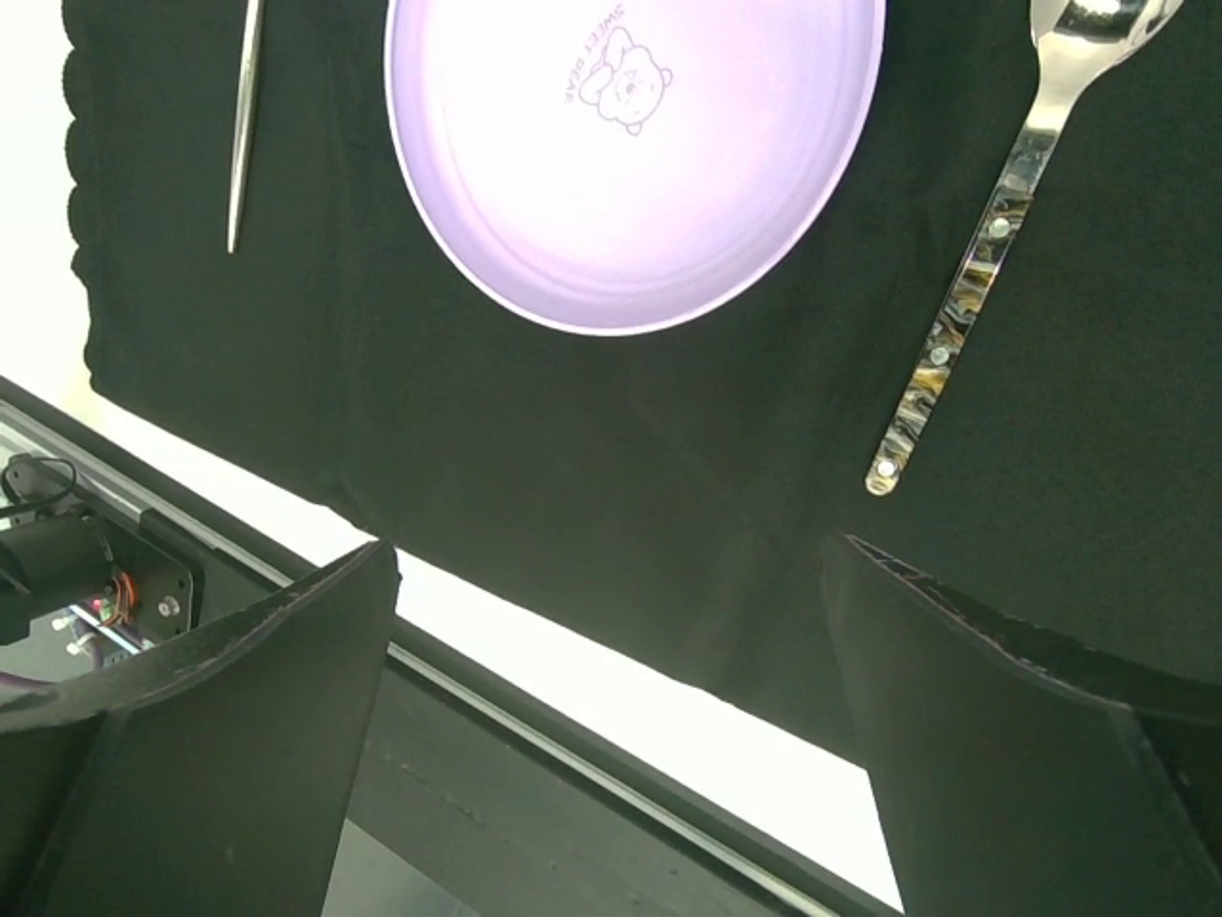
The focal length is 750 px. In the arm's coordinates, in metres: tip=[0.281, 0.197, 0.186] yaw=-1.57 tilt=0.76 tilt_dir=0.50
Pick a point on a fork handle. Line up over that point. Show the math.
Fork handle: pixel (1012, 199)
Spot straight below the gripper: (788, 423)
Gap right in the image ≈ 0.072 m
Gap up in the image ≈ 0.081 m
Image right, in the arm's axes = (cos(yaw), sin(yaw)) = (cos(-1.57), sin(-1.57)) = (0.001, -1.000)
Image up, in the arm's axes = (-sin(yaw), cos(yaw)) = (1.000, 0.001)
Move = gap right × image right + gap up × image up = 0.072 × (0.001, -1.000) + 0.081 × (1.000, 0.001) = (0.081, -0.072) m
Goal = tip + move = (0.281, 0.197) + (0.081, -0.072) = (0.362, 0.125) m
Distance to move = √(0.081² + (-0.072)²) = 0.108 m
Lined up already (within 0.02 m)? 0.108 ≥ 0.02, so no
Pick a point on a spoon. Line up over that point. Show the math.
Spoon: pixel (1083, 37)
Spot straight below the gripper: (788, 423)
Gap right in the image ≈ 0.086 m
Gap up in the image ≈ 0.128 m
Image right, in the arm's axes = (cos(yaw), sin(yaw)) = (cos(-1.57), sin(-1.57)) = (0.001, -1.000)
Image up, in the arm's axes = (-sin(yaw), cos(yaw)) = (1.000, 0.001)
Move = gap right × image right + gap up × image up = 0.086 × (0.001, -1.000) + 0.128 × (1.000, 0.001) = (0.128, -0.086) m
Goal = tip + move = (0.281, 0.197) + (0.128, -0.086) = (0.409, 0.111) m
Distance to move = √(0.128² + (-0.086)²) = 0.154 m
Lined up already (within 0.02 m)? 0.154 ≥ 0.02, so no
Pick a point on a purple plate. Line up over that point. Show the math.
Purple plate: pixel (613, 161)
Spot straight below the gripper: (788, 423)
Gap right in the image ≈ -0.075 m
Gap up in the image ≈ 0.103 m
Image right, in the arm's axes = (cos(yaw), sin(yaw)) = (cos(-1.57), sin(-1.57)) = (0.001, -1.000)
Image up, in the arm's axes = (-sin(yaw), cos(yaw)) = (1.000, 0.001)
Move = gap right × image right + gap up × image up = -0.075 × (0.001, -1.000) + 0.103 × (1.000, 0.001) = (0.103, 0.075) m
Goal = tip + move = (0.281, 0.197) + (0.103, 0.075) = (0.384, 0.272) m
Distance to move = √(0.103² + 0.075²) = 0.127 m
Lined up already (within 0.02 m)? 0.127 ≥ 0.02, so no
